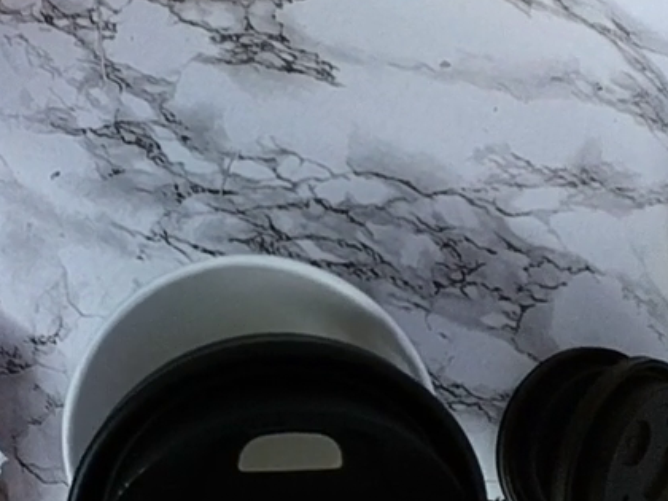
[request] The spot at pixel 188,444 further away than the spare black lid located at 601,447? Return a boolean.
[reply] false
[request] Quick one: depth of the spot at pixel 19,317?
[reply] 22.3 cm
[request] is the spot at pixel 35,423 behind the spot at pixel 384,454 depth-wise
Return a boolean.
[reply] true
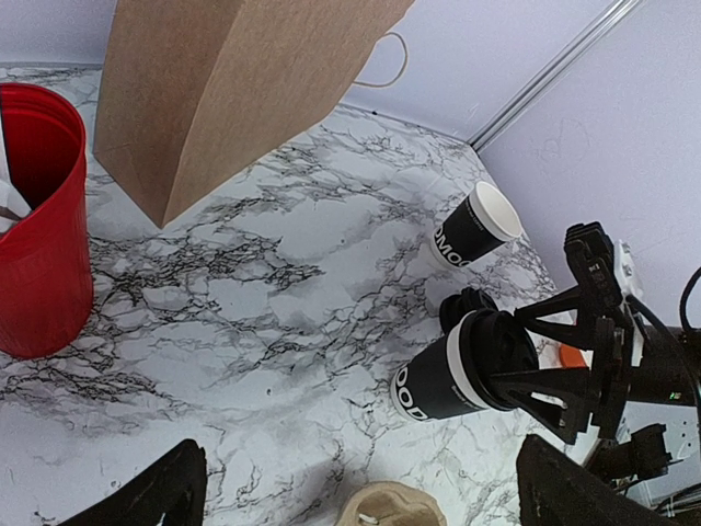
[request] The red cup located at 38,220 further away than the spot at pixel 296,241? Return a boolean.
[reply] false
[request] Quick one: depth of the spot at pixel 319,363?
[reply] 32.8 cm
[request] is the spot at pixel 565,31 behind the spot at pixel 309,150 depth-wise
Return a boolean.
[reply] true
